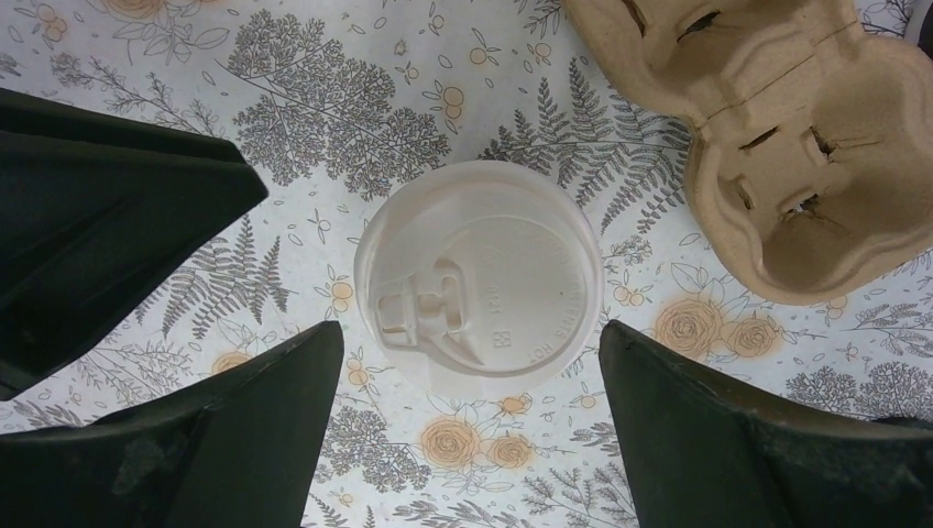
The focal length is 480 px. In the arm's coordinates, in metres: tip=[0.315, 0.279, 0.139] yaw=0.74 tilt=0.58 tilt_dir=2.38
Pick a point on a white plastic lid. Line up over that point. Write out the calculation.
White plastic lid: pixel (478, 270)
Going straight down, the gripper lands at: (471, 308)
Gap right in the picture ≈ 0.002 m
Gap up in the picture ≈ 0.014 m
Picture right, in the arm's axes = (cos(yaw), sin(yaw)) = (cos(0.74), sin(0.74)) = (0.738, 0.674)
Picture up, in the arm's axes = (-sin(yaw), cos(yaw)) = (-0.674, 0.738)
Move = gap right * picture right + gap up * picture up = 0.002 * (0.738, 0.674) + 0.014 * (-0.674, 0.738) = (-0.008, 0.012) m
Goal = tip + move = (0.315, 0.279) + (-0.008, 0.012) = (0.307, 0.291) m
Length of the move = sqrt((-0.008)^2 + 0.012^2) = 0.014 m
Lined up to begin with (within 0.02 m)? 0.014 < 0.02, so yes
